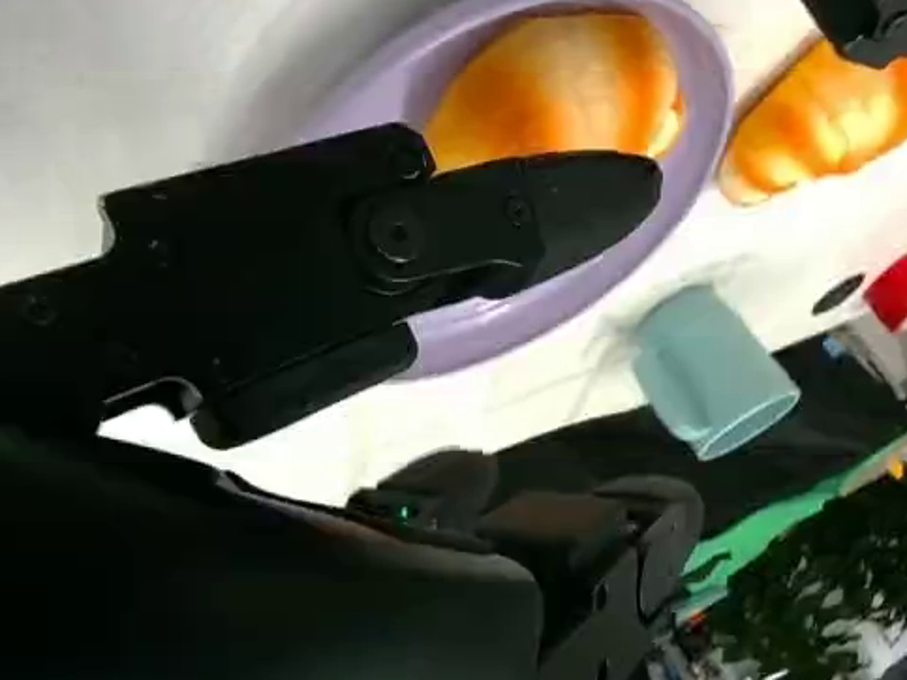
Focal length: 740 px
How much is the width of the light blue mug?
1. 53 mm 2. 82 mm
Answer: 2
What would a ruler say the light blue mug is, lengthwise?
1. 253 mm 2. 117 mm 3. 54 mm
Answer: 2
What is the distance between the camera and the purple plate?
1. 529 mm 2. 211 mm 3. 334 mm
Answer: 2
Of the golden-orange bread roll at x=564, y=81 and the light blue mug, which has the smaller depth?
1. the light blue mug 2. the golden-orange bread roll
Answer: 2
